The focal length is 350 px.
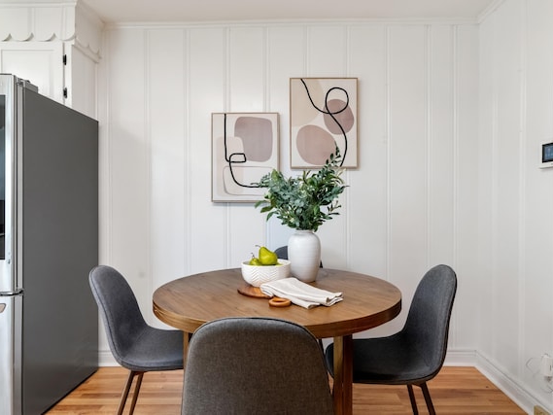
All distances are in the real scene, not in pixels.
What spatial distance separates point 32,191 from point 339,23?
2.28 m

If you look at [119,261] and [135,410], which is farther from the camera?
[119,261]

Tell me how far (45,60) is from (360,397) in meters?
2.95

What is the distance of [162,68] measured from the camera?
2.64 metres

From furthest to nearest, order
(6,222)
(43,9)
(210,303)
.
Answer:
(43,9), (6,222), (210,303)

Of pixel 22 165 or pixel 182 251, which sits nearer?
pixel 22 165

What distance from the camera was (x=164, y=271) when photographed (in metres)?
2.65

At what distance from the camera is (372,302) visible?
1386 millimetres

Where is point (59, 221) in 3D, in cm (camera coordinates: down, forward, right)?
(8, 214, -130)

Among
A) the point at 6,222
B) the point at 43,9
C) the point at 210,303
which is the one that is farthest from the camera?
the point at 43,9

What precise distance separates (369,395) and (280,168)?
1607 millimetres

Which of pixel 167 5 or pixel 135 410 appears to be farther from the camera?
pixel 167 5

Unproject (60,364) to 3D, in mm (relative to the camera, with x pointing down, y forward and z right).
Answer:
(941, 2124, -1288)

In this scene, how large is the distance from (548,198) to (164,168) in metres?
2.43

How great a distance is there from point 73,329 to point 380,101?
2.60 meters

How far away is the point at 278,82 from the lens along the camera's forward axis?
2.60 meters

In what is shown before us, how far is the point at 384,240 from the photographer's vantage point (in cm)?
258

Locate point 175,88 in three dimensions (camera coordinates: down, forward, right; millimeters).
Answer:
(-887, 2640, -754)

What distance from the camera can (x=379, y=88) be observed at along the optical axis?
2.57 meters

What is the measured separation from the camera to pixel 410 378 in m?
1.41

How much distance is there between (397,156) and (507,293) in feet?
3.76

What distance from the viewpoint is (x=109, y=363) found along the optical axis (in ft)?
8.52

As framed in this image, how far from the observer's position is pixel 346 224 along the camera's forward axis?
258 cm
